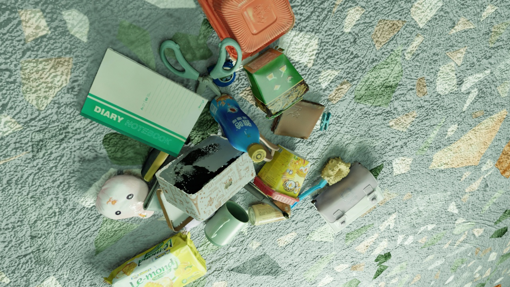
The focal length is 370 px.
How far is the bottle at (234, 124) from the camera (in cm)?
75.5
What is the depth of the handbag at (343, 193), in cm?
113.6
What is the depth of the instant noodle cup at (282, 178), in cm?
96.2
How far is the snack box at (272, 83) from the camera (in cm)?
79.7
